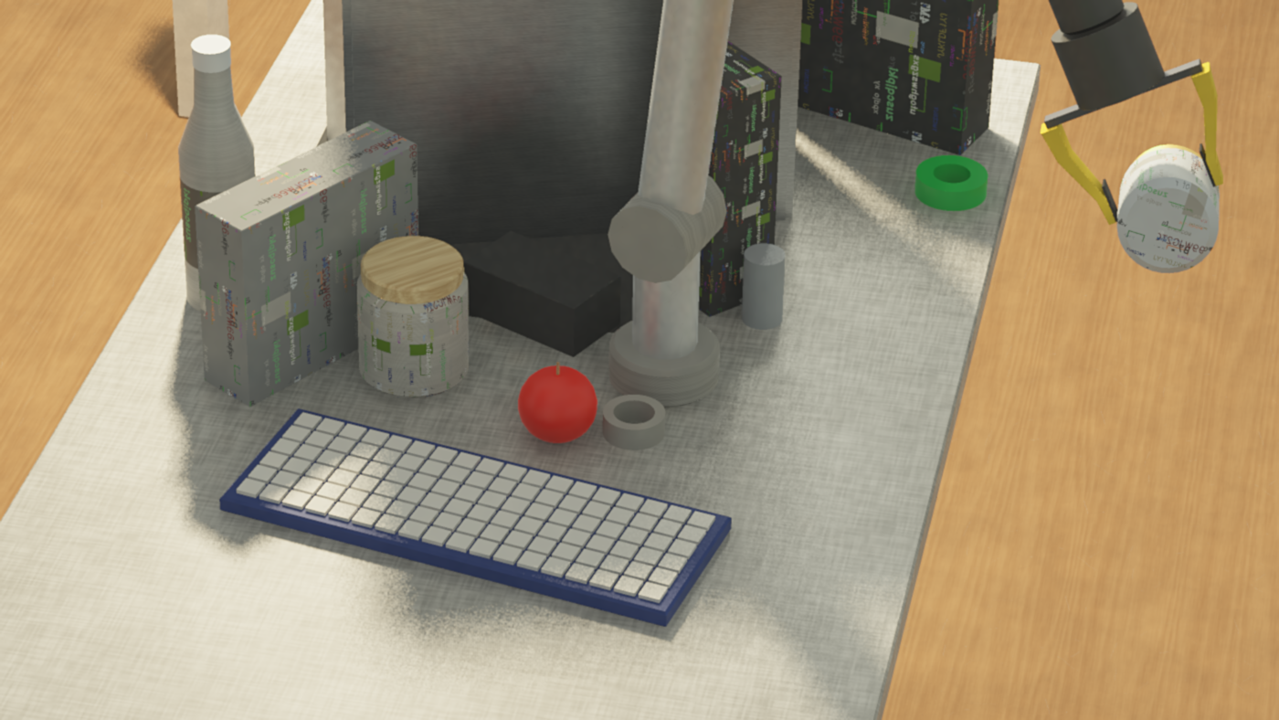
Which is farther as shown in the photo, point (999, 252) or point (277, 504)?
point (999, 252)

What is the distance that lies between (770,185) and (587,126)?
0.173 m

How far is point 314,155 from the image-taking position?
2963 millimetres

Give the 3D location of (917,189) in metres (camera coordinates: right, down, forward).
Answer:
(0.236, -0.144, 3.234)

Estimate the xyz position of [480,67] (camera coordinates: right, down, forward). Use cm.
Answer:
(-12.8, -23.6, 307.5)

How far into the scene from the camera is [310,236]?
2.930 meters

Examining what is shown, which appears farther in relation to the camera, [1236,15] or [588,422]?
[1236,15]

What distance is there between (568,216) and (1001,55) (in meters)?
1.796

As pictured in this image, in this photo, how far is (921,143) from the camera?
3.314 meters

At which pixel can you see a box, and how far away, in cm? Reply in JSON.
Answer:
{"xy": [298, 259], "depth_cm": 293.0}

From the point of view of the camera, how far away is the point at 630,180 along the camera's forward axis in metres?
3.157

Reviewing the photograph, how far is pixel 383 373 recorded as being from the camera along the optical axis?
9.712 feet

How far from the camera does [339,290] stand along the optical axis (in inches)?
117.40

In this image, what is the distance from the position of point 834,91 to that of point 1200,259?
71.4cm

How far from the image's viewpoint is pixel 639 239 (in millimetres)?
2896

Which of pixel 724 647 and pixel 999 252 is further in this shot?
pixel 999 252

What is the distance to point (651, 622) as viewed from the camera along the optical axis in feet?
8.975

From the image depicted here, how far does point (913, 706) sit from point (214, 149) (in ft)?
3.614
